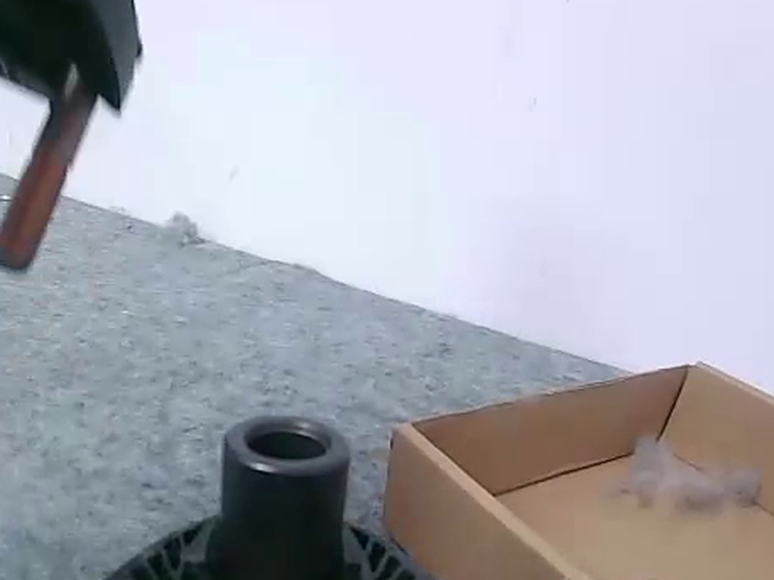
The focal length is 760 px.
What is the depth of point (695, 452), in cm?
33.4
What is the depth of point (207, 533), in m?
0.120
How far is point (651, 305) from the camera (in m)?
0.437
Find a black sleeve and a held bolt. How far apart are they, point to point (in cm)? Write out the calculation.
Black sleeve: at (281, 535), depth ≈ 11.0 cm
Held bolt: at (36, 180), depth ≈ 16.3 cm
Difference in the image plane ≈ 8.4 cm
Depth difference = 16.3 - 11.0 = 5.3 cm
Total distance = sqrt(difference in the image plane^2 + depth difference^2) = sqrt(8.4^2 + 5.3^2) = 9.9 cm
